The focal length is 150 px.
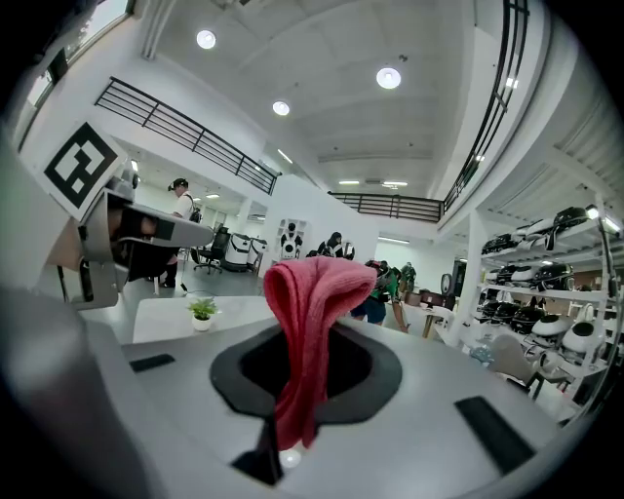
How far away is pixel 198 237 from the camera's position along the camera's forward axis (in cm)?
14.4

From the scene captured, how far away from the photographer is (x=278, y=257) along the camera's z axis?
402.7cm

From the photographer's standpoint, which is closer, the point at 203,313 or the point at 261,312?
the point at 203,313

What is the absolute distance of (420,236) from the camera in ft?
13.280

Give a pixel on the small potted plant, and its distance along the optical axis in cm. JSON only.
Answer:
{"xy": [202, 312], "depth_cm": 36.0}

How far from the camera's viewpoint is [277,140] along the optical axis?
17.322ft

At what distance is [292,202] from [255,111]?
3.887 m

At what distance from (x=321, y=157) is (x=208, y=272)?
6888mm

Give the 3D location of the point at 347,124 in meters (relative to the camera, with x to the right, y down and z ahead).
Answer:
(1.332, -4.406, 4.486)

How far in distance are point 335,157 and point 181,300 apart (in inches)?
300.60

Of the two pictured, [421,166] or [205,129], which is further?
[421,166]

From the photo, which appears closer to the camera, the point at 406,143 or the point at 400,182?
the point at 406,143

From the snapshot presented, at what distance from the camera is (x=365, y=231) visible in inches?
138.75

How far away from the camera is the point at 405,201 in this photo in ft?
14.795

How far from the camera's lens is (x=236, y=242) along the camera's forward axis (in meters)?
3.723

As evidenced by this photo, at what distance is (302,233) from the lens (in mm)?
4175

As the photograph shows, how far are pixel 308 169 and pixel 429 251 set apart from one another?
6.538m

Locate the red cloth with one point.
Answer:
[310, 322]

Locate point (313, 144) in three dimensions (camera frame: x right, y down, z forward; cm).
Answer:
(8.6, -451.0, 599.5)
